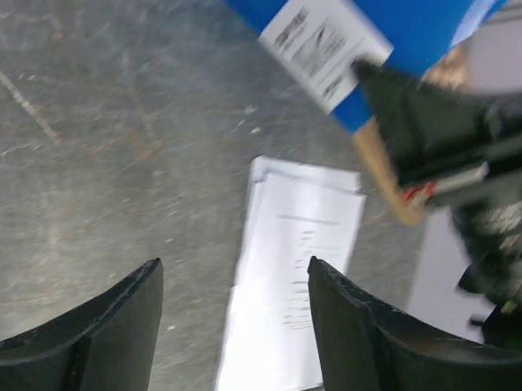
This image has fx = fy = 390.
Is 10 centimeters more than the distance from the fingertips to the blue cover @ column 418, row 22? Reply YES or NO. NO
